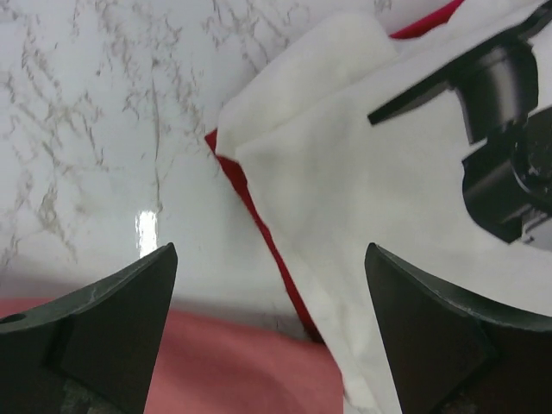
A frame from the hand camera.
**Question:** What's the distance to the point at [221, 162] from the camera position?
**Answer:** 8.7 inches

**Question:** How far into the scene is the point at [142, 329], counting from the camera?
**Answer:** 4.4 inches

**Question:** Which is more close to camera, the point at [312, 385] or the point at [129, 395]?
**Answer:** the point at [129, 395]

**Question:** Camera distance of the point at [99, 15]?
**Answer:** 8.3 inches

